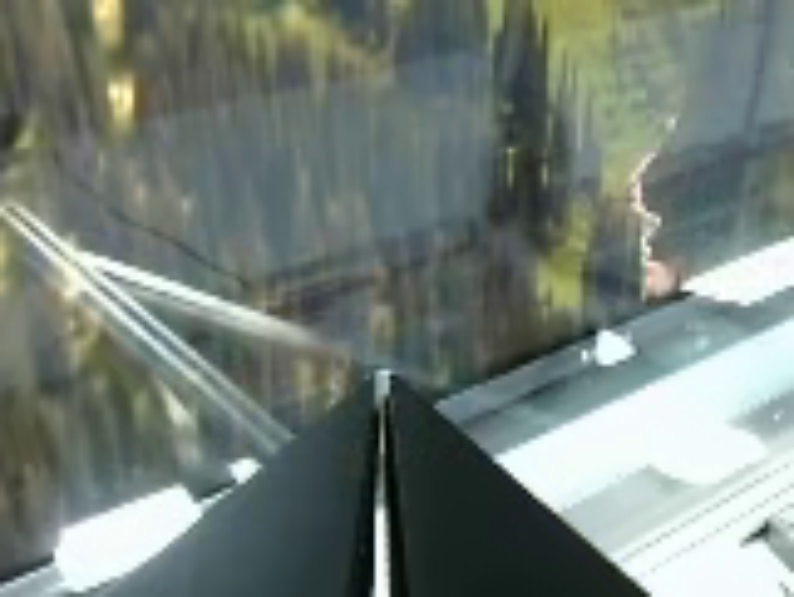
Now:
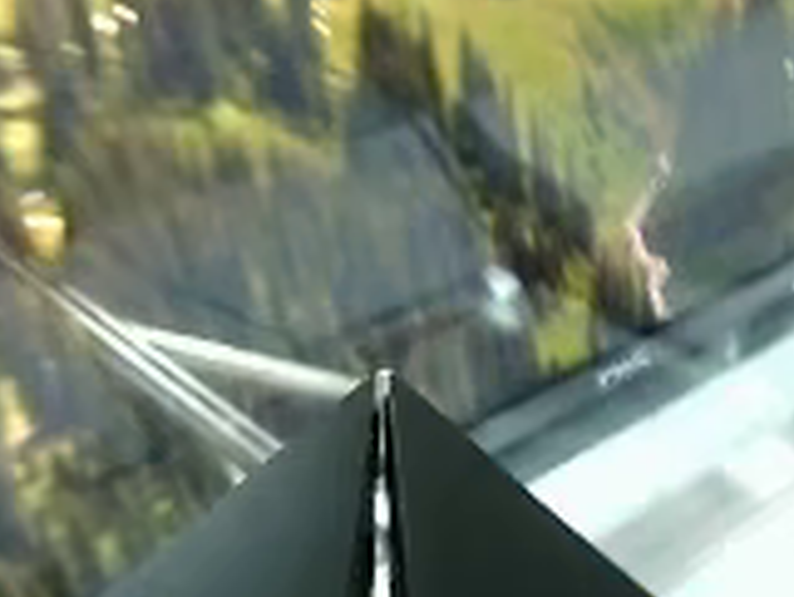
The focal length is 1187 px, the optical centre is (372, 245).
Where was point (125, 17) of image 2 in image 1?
out of view
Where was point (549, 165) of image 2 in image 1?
[571, 109]
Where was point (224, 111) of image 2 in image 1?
[293, 11]
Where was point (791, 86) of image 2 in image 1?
[790, 64]
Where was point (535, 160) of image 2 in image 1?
[559, 102]
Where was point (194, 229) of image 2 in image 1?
[251, 123]
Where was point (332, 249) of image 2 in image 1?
[371, 161]
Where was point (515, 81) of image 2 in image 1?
[552, 22]
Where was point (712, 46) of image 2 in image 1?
[727, 15]
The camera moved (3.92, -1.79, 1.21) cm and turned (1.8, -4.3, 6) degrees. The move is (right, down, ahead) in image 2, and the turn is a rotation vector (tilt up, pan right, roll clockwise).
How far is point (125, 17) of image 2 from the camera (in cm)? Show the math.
In image 1: out of view, so can't triangulate
Estimated depth: about 32.0 cm
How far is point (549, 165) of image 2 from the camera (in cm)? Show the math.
In image 1: (571, 109)
Lens distortion: small
Without the rotation = (571, 109) rotated by (-1.8, 4.3, -6) degrees = (649, 120)
Shift in x = 649 - 549 = 100 px
Pixels from centre = 649 - 372 = 277 px
Depth = (focal length * move right - pixels from centre * move ahead) / shift = (1187 * 3.92 - 277 * 1.21) / 100 = (4653.04 - 335.17) / 100 = 4317.87 / 100 = 43.2 cm
